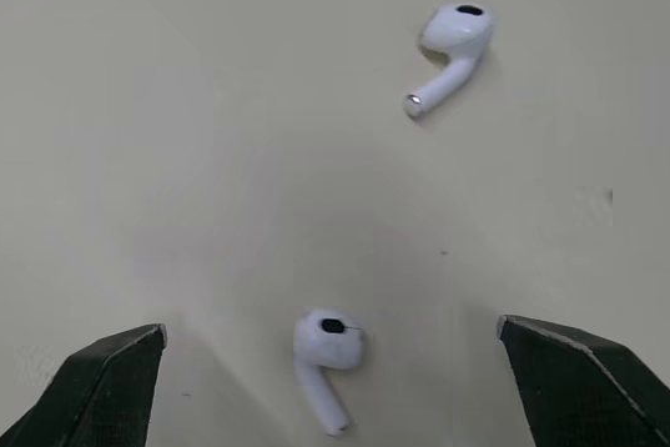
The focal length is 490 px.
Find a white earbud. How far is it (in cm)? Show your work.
Pixel: (327, 342)
Opposite edges: (328, 311), (328, 433)
Span in the image = 433 − 311 = 122 px
Actual span ≈ 2.8 cm
Depth = focal length × actual span / span in the image = 490 × 2.8 / 122 = 11.2 cm
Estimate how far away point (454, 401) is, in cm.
11.4
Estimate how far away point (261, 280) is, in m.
0.119
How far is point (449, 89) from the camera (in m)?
0.119
